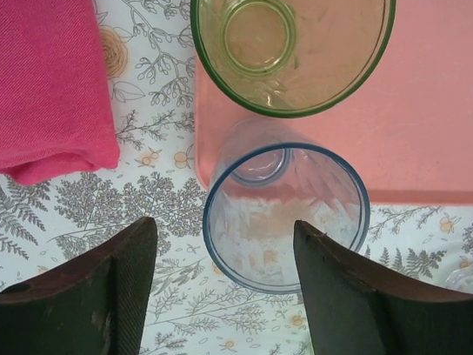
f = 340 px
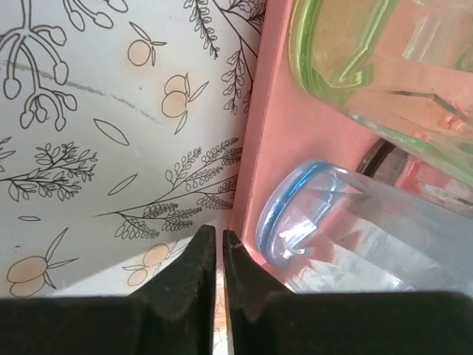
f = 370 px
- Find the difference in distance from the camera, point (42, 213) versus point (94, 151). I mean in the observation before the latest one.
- approx. 46 mm
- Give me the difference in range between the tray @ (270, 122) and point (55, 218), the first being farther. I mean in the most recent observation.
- approx. 46 mm
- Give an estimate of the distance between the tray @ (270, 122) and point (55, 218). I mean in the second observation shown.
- approx. 87 mm
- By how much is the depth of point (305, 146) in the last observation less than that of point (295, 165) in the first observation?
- 116 mm
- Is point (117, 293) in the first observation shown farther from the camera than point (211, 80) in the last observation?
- no
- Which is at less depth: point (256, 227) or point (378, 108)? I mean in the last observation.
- point (378, 108)
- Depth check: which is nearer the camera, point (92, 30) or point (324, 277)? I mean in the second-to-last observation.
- point (324, 277)
